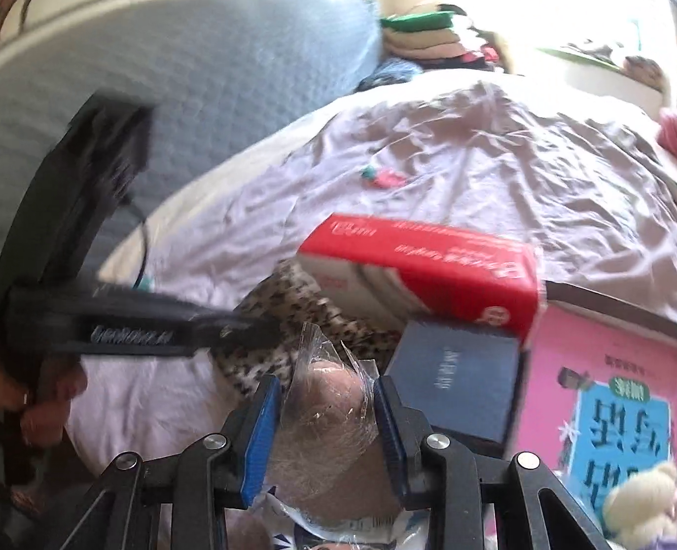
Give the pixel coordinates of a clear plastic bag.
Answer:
[328, 406]

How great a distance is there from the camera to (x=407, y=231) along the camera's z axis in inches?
8.44

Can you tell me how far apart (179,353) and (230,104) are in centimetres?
76.9

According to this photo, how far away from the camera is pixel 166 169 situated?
1.859 feet

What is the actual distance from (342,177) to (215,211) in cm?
20.5

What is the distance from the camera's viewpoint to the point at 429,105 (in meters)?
0.541

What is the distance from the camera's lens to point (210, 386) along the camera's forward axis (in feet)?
0.747

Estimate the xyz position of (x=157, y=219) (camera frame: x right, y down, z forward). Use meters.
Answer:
(-0.340, -0.113, 0.497)

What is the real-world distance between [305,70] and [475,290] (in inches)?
41.25

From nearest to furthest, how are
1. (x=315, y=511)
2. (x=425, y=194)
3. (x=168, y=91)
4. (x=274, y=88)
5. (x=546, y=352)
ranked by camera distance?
(x=315, y=511) < (x=546, y=352) < (x=425, y=194) < (x=168, y=91) < (x=274, y=88)

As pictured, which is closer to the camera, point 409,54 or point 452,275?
point 452,275

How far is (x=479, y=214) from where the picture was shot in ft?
1.097

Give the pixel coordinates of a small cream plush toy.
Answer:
(641, 500)

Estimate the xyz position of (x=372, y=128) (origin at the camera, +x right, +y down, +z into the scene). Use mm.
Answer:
(68, -296, 563)

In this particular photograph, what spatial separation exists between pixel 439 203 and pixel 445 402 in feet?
0.942

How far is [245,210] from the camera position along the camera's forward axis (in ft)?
1.434

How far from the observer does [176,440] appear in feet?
0.634

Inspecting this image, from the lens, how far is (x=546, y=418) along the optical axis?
15.5 cm

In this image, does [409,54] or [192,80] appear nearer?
[192,80]
